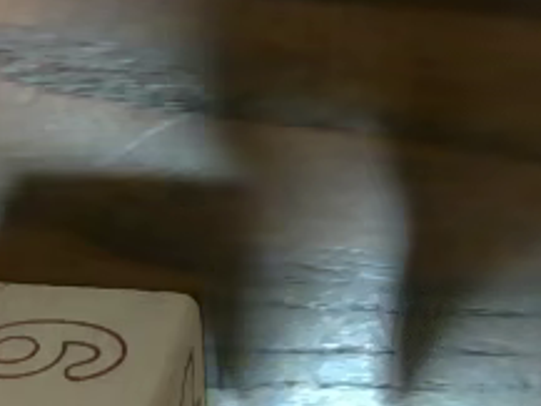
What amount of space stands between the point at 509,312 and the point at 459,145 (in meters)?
0.022

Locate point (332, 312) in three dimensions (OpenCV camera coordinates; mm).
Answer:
(8, 14, 99)

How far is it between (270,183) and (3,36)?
0.109ft

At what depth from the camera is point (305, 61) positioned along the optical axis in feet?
0.285

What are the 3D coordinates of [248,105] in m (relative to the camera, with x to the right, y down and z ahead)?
(-0.002, -0.010, 0.089)

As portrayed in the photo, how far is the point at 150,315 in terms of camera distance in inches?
3.81

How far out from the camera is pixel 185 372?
9.5cm

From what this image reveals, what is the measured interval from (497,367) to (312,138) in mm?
37

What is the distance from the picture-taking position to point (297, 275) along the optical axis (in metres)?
0.097

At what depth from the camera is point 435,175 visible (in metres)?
0.090

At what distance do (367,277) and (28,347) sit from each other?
4.0 cm

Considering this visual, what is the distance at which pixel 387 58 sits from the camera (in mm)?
86

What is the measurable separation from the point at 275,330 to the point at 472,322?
24 mm

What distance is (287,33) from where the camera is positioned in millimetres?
86

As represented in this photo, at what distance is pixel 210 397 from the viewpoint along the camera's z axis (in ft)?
0.349

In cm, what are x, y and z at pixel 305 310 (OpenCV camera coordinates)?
(0.4, 1.3, 9.9)

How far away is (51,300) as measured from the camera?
10.0 centimetres

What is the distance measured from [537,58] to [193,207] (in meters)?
0.041
